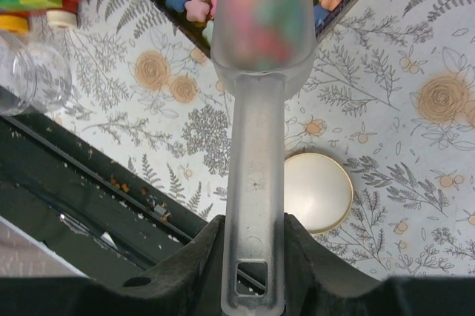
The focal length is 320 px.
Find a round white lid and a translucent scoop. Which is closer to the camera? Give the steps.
Round white lid: at (316, 191), depth ≈ 32.9 cm
Translucent scoop: at (254, 170), depth ≈ 13.8 cm
Comparison: 13.8 < 32.9
Answer: translucent scoop
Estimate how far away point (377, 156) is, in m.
0.314
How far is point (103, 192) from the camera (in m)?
0.387
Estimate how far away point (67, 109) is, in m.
0.373
